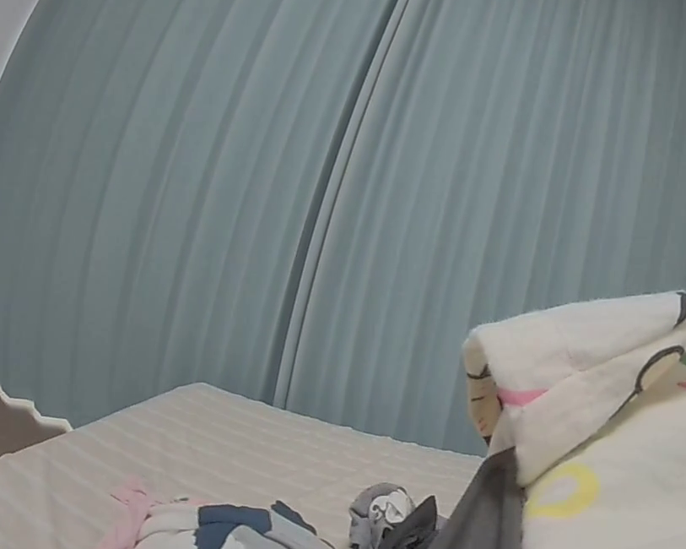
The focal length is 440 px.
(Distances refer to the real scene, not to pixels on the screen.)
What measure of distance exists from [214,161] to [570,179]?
1.369 meters

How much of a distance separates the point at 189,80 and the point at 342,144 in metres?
0.665

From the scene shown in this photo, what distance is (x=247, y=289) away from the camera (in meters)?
1.639

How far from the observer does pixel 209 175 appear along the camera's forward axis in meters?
1.658

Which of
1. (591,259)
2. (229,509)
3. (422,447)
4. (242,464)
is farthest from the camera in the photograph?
(591,259)

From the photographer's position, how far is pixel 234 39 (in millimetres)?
1651

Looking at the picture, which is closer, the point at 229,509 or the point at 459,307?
the point at 229,509

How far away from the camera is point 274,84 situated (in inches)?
64.26

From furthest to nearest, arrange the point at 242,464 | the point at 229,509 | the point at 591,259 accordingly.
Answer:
1. the point at 591,259
2. the point at 242,464
3. the point at 229,509

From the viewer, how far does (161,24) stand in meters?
1.684

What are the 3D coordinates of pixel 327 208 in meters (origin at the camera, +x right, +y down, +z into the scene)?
(-0.059, -0.233, 1.601)

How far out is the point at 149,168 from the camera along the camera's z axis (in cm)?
168.4

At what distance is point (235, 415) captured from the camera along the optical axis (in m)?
1.334

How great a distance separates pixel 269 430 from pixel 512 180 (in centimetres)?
120.0

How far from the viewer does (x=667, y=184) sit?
4.882 ft

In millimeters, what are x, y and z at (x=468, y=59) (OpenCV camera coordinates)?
(451, -858, 1573)

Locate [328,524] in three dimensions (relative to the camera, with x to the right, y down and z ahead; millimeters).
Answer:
(-57, 487, 844)

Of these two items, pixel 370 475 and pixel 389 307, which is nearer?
pixel 370 475

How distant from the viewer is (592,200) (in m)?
1.525

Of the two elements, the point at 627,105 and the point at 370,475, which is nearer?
the point at 370,475

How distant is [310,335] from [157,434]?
0.663m

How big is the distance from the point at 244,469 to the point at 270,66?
4.452 feet

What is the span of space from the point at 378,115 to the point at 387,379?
96.8 centimetres
